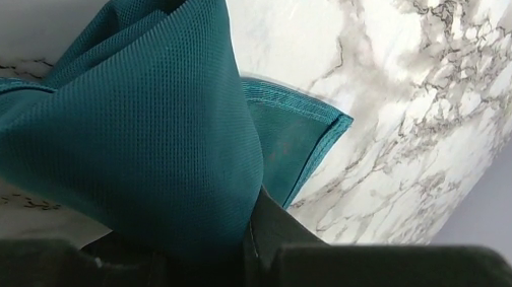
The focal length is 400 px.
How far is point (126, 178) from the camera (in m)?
0.072
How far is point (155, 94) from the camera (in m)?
0.072
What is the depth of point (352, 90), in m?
0.198
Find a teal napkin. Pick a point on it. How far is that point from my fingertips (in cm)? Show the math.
Where the fingertips would meet: pixel (220, 172), depth ~ 14.9 cm
Teal napkin: pixel (143, 133), depth ~ 7.1 cm
Forward = object depth - fingertip depth = 7.1 - 14.9 = -7.8 cm
Right of the fingertips ~ -1.0 cm
Down from the fingertips ~ -1.7 cm
Distance = sqrt(forward**2 + right**2 + down**2) = sqrt((-7.8)**2 + (-1.0)**2 + (-1.7)**2) = 8.0 cm
